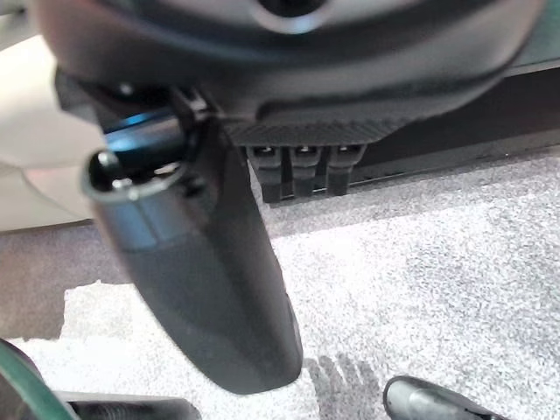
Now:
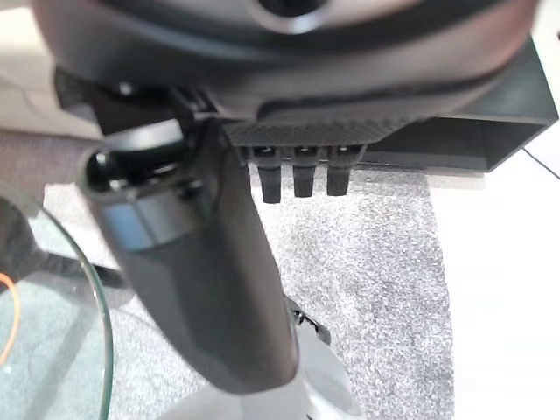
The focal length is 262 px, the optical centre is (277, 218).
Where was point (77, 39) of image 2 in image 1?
on the gripper
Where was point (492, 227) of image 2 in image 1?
out of view
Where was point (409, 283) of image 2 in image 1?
out of view
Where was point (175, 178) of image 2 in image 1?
on the gripper
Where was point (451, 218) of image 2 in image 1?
out of view
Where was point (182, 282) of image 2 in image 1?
on the gripper
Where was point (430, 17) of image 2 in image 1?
on the gripper
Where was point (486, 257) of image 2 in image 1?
out of view
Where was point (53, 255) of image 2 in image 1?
out of view
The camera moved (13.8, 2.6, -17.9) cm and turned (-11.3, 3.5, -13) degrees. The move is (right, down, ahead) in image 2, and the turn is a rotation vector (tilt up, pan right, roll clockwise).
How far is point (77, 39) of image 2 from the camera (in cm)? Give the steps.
Same point in image 1: it moves with the camera, so can't triangulate
Depth ≈ 4.7 cm
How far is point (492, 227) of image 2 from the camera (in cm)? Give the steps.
Same point in image 1: out of view, so can't triangulate
Depth ≈ 59.5 cm
